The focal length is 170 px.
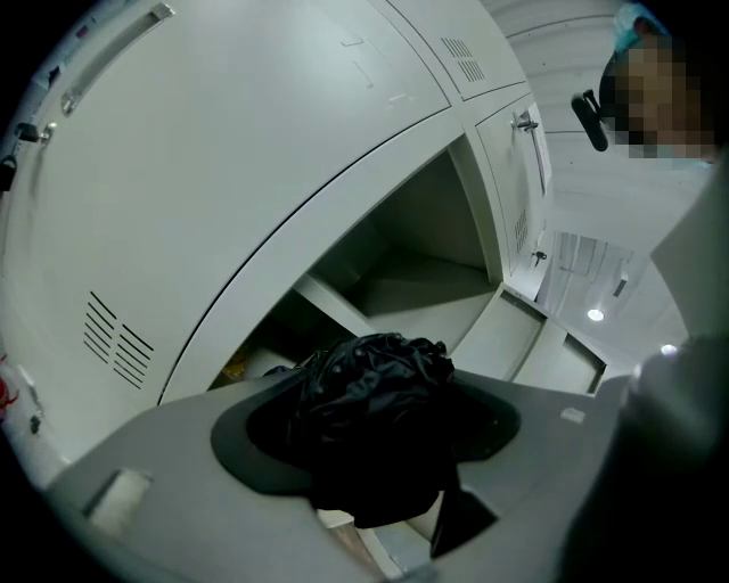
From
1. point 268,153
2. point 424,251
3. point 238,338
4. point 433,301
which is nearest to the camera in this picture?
point 268,153

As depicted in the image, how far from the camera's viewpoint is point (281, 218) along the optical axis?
3.40 inches

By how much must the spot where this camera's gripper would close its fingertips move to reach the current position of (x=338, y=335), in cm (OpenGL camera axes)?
(-8.3, -7.7, -35.6)

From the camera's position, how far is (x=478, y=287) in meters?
0.29

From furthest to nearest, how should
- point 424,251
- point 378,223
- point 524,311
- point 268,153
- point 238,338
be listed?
point 378,223, point 424,251, point 524,311, point 238,338, point 268,153

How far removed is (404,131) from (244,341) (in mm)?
186

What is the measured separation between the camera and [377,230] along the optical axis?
545mm

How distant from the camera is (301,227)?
9.3 cm

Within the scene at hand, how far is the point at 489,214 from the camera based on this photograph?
179mm

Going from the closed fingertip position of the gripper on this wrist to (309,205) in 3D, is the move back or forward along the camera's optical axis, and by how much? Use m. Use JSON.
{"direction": "back", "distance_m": 0.019}

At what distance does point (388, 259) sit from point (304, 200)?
18.73 inches

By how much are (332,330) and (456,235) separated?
1.333ft

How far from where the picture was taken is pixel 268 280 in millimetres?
94

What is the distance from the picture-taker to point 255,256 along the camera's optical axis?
0.09 m

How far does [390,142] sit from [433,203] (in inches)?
8.28

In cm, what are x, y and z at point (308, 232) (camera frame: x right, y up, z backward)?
(-3.4, 3.3, -9.6)

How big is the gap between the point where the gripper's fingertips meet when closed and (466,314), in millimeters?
242

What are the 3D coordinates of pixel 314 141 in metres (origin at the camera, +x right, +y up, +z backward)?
(-0.029, 0.085, -0.079)

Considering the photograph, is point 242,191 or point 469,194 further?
point 469,194

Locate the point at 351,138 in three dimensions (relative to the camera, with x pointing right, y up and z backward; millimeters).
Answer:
(-9, 94, -86)

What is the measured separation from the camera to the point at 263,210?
3.18 inches

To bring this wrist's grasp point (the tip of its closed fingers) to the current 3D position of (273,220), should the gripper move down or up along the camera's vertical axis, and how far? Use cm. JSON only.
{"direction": "up", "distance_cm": 9.1}

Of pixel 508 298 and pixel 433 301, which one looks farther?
pixel 433 301

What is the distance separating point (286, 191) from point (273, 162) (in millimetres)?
18

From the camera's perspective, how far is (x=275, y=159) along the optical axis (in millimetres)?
74

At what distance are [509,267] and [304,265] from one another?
1.055ft

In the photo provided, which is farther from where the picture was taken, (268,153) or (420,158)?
(420,158)
